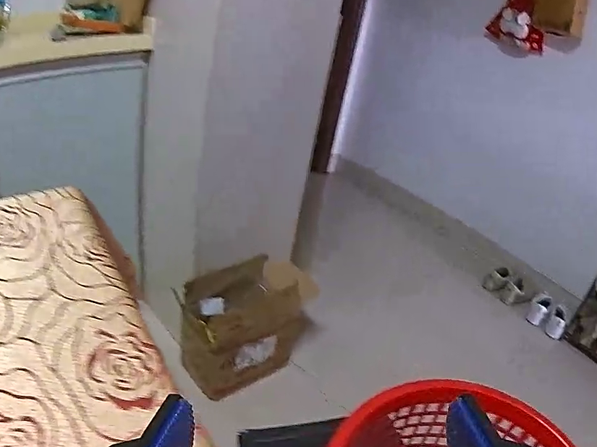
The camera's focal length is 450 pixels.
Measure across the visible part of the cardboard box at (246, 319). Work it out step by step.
Actual size ≈ 29.6 cm
Edge pixels: (221, 269), (273, 371)
Apparent size = √((273 - 221)² + (371 - 269)²) = 114 px
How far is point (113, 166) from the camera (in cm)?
99.2
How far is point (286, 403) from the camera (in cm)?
111.2
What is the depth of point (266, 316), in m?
1.045
